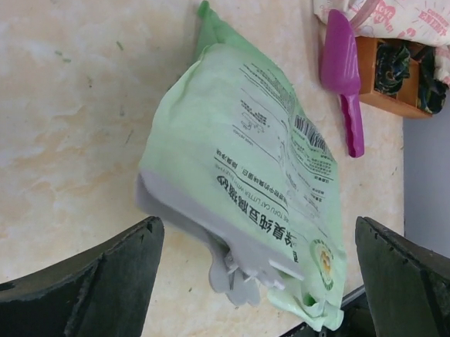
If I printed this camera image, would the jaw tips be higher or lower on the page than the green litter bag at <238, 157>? Lower.
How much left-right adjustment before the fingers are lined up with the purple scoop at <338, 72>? Right by 11.4 centimetres.
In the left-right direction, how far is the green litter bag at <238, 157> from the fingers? Left by 1.5 centimetres.
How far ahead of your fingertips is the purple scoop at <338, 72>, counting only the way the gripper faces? 34.6 centimetres.
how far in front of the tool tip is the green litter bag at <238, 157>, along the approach 9.0 centimetres.
